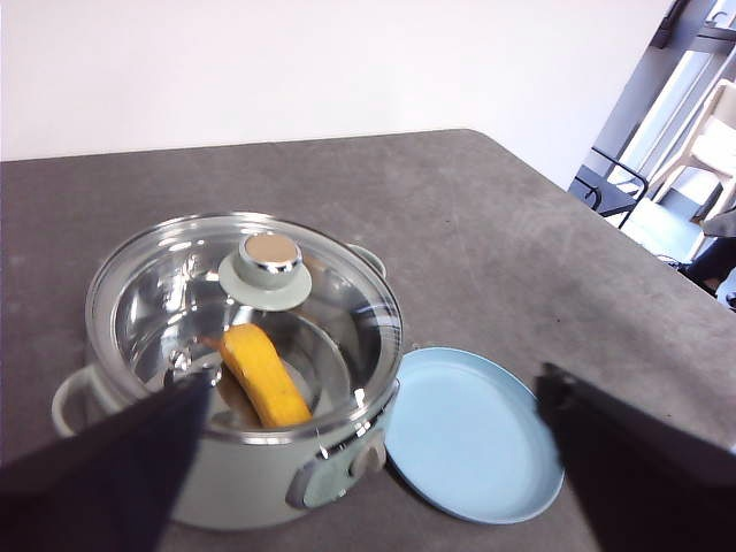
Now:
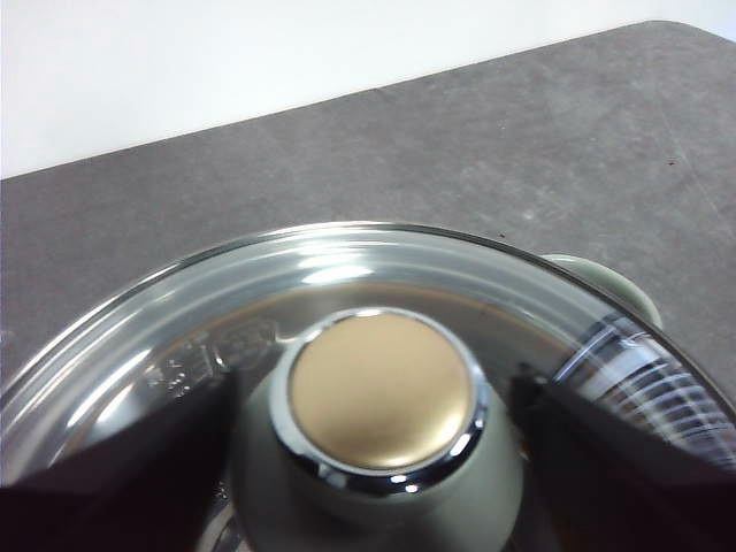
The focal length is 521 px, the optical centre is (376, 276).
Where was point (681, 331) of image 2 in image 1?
[425, 306]
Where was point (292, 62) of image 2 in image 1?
[217, 116]
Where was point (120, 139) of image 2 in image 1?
[84, 147]
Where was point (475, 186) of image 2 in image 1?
[329, 216]
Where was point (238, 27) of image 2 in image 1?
[184, 88]
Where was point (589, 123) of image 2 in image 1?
[406, 190]
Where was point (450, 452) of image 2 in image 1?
[289, 265]
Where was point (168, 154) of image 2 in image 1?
[119, 163]
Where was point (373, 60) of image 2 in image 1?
[272, 123]
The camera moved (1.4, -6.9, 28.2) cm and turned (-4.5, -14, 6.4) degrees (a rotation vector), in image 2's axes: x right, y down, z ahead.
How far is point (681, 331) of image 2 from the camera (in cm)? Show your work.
Match in image 1: (425, 306)
Lens distortion: small
Without the rotation = (425, 306) rotated by (4.5, 14, -6.4) degrees = (560, 252)
Shift in x = 560 - 681 = -121 px
Pixels from centre = 560 - 376 = 184 px
Depth = (focal length × move right - pixels from centre × move ahead) / shift = (521 × 1.4 - 184 × 28.2) / (-121) = (729.4 - 5188.8) / (-121) = -4459.4 / (-121) = 36.9 cm
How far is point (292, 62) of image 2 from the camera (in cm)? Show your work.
Match in image 1: (217, 116)
Lens distortion: small
Without the rotation = (217, 116) rotated by (4.5, 14, -6.4) degrees = (328, 90)
Shift in x = 328 - 292 = 36 px
Pixels from centre = 328 - 376 = -48 px
Depth = (focal length × move right - pixels from centre × move ahead) / shift = (521 × 1.4 - (-48) × 28.2) / 36 = (729.4 - (-1353.6)) / 36 = 2083 / 36 = 57.9 cm
